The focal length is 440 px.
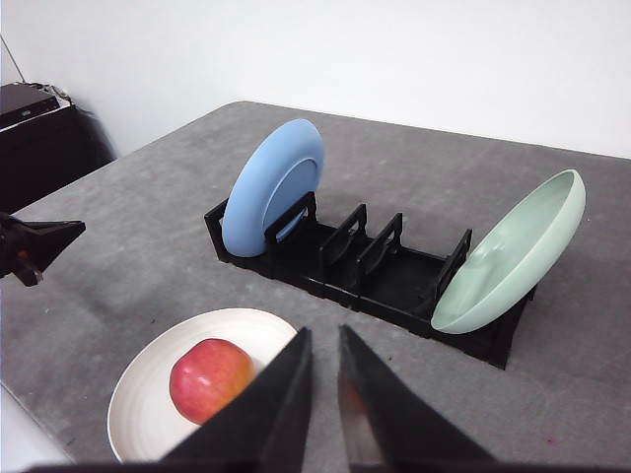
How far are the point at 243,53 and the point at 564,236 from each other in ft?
3.06

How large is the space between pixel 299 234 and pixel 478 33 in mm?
458

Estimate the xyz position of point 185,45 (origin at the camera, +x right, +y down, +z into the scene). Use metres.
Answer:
(-0.366, -0.502, 1.187)

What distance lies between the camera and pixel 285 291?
22.74 inches

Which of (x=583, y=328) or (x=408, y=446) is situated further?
(x=583, y=328)

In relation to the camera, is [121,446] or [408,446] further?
[121,446]

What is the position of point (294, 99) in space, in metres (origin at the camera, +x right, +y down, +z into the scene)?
(-0.072, -0.327, 1.069)

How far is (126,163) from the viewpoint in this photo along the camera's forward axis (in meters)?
0.95

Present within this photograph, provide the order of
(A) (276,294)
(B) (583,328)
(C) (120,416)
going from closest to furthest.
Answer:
(C) (120,416) < (B) (583,328) < (A) (276,294)

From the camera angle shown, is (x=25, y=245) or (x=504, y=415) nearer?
(x=504, y=415)

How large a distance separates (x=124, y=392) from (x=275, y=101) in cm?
82.8

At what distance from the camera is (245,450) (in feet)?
0.23

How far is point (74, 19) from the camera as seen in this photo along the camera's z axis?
4.686 ft

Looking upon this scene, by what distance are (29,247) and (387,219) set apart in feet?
1.51

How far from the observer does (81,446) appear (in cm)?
43.8

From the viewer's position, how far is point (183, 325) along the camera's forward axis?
50.9 centimetres

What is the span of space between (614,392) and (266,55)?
0.94m

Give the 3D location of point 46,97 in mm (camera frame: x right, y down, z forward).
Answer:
(-1012, -505, 1635)

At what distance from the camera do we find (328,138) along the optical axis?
0.93 m

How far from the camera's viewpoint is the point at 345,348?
4.44 inches

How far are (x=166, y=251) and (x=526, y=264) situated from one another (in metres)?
0.52

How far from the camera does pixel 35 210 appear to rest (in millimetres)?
838

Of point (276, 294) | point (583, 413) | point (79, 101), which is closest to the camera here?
point (583, 413)
